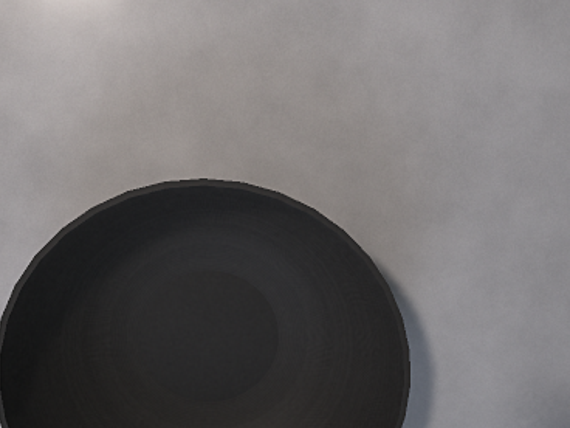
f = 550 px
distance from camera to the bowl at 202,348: 308 mm
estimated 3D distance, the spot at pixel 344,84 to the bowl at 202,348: 164 mm
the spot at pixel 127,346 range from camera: 303 mm
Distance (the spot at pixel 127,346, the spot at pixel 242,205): 107 mm
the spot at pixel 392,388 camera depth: 274 mm
